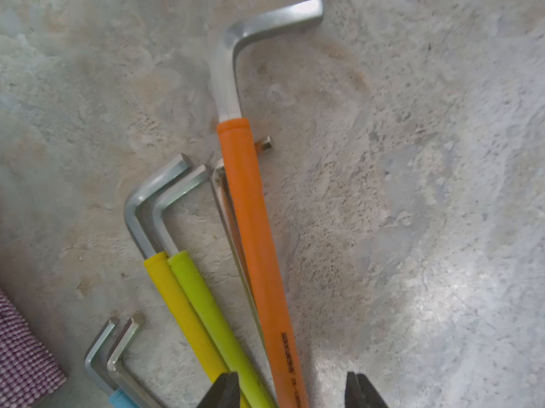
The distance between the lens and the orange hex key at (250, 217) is 3.8in.
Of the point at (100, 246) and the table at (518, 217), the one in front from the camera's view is the table at (518, 217).
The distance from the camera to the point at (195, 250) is 4.7in.
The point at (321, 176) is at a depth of 4.1in.
